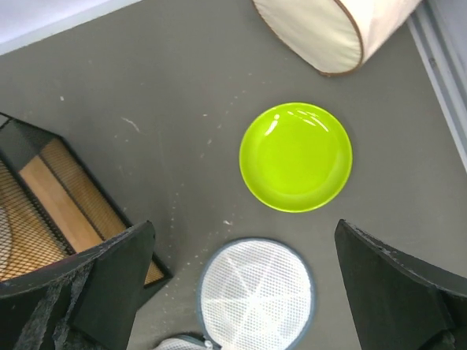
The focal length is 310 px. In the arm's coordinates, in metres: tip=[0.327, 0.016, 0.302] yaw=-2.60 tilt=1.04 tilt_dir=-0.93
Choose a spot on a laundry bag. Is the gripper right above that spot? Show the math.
Laundry bag: pixel (335, 31)
Where the gripper would land: (281, 233)
Offset right in the image: about 0.069 m
Offset up in the image: about 0.223 m
Image right, in the arm's axes = (cos(yaw), sin(yaw)) = (cos(-2.60), sin(-2.60)) = (-0.857, -0.516)
Image up, in the arm's axes = (-sin(yaw), cos(yaw)) = (0.516, -0.857)
Move = offset right * image right + offset up * image up = 0.069 * (-0.857, -0.516) + 0.223 * (0.516, -0.857) = (0.056, -0.227) m
Target = tip + move = (0.327, 0.016) + (0.056, -0.227) = (0.383, -0.211) m
Length of the move = sqrt(0.056^2 + (-0.227)^2) = 0.234 m
Lined up (within 0.02 m)? 0.234 >= 0.02, so no
